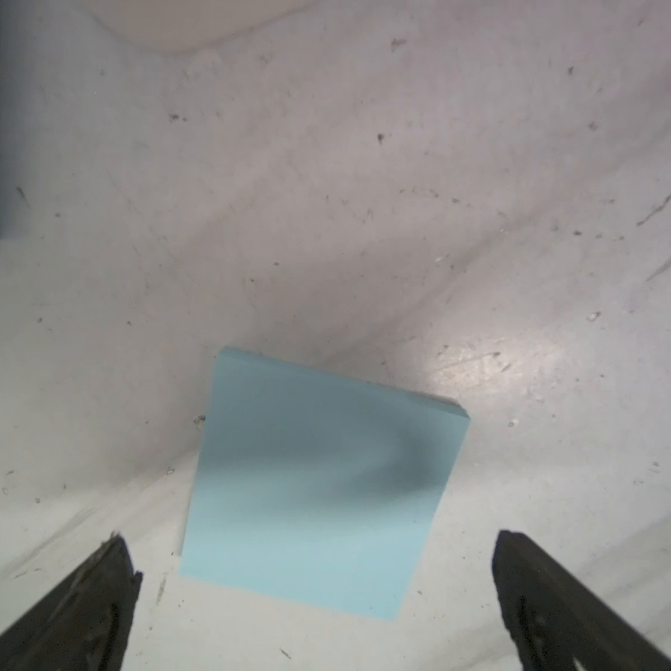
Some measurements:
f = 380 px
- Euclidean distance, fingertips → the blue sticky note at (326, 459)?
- 2.7 cm away.
